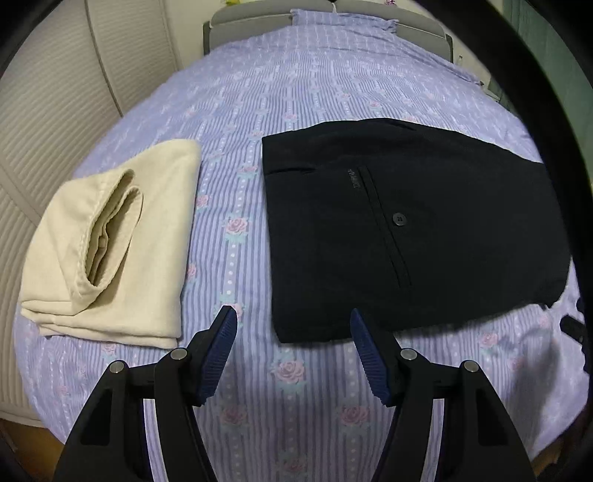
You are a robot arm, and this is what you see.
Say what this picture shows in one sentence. The picture shows a gripper's view of a folded cream cloth and a black fabric item lying on a bed with a lavender floral cover.
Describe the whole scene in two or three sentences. A bed with a striped, rose-patterned lavender cover fills most of the view, with a grey headboard at the far end. A folded cream cloth lies on the left and a black fabric item with a button lies to its right. Two black gripper fingers with blue pads reach in from the bottom edge.
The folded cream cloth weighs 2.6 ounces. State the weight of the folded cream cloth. The folded cream cloth weighs 2.6 ounces.
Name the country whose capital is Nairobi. Nairobi is the capital of Kenya.
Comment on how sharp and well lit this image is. The image is fairly clear and evenly lit, with wide-angle distortion that makes straight edges look curved.
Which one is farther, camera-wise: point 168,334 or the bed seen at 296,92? The bed seen at 296,92
